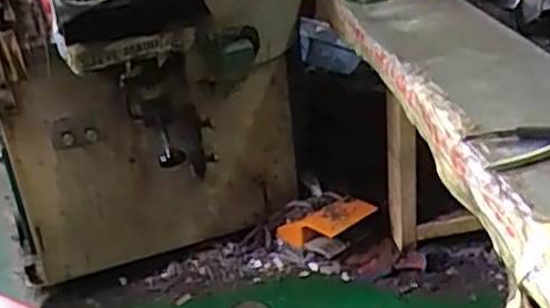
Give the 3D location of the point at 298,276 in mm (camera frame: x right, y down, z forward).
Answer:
(62, 313, 1851)

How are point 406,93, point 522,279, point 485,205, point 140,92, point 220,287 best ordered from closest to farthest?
1. point 522,279
2. point 485,205
3. point 406,93
4. point 140,92
5. point 220,287

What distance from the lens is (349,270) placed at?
1.840 m

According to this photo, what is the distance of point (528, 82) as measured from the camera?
108.0cm

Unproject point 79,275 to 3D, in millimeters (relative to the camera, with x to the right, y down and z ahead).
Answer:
(-516, 322, 1967)

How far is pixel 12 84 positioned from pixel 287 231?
743mm

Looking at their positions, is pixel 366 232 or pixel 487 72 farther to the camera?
pixel 366 232

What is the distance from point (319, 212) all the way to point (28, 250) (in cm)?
79.6

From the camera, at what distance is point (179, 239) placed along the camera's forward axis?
192.5 cm

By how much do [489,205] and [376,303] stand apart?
981 mm

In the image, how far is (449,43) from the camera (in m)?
1.191

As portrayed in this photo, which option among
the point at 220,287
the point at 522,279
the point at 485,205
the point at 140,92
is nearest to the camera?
the point at 522,279

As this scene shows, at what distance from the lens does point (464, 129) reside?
2.841 feet

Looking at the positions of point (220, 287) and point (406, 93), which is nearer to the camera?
point (406, 93)

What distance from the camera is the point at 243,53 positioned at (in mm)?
1698

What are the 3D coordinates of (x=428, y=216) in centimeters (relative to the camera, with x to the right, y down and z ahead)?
(39.4, 16.1, 183.8)

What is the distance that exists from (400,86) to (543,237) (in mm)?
471

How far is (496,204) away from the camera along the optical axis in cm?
74.0

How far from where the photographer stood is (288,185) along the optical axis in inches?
82.24

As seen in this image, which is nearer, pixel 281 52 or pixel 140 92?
pixel 140 92

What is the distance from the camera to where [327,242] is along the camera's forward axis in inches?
73.22

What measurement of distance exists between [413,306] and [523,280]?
1064 mm

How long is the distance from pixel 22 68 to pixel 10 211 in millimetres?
795
